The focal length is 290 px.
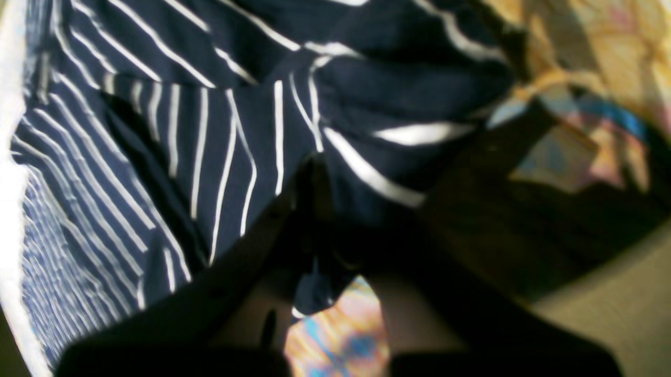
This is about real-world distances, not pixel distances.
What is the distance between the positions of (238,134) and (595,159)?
15.8 cm

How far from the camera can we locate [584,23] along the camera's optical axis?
96 millimetres

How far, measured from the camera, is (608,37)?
9.3 cm

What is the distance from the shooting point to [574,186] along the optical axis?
10.2cm

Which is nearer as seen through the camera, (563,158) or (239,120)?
(563,158)

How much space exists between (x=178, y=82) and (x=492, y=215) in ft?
0.623

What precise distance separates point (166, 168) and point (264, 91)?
9.6 cm

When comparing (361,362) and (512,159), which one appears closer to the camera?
(512,159)

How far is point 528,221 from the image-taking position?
4.35 inches

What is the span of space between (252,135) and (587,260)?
0.513 ft

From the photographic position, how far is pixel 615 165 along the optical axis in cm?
9.6

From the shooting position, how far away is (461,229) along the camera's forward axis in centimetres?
12.3

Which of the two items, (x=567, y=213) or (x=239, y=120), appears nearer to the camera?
(x=567, y=213)

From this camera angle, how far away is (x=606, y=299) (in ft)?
0.337

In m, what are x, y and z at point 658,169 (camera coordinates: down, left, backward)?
(-0.006, -0.105, -0.091)

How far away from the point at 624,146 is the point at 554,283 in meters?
0.054

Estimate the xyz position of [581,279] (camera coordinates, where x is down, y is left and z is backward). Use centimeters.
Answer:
(3.3, -9.1, -10.5)

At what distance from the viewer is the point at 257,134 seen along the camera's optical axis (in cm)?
15.4

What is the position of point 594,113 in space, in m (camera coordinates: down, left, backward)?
(-0.026, -0.089, -0.097)

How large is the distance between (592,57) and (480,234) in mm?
73

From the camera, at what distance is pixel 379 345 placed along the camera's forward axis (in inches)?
5.75
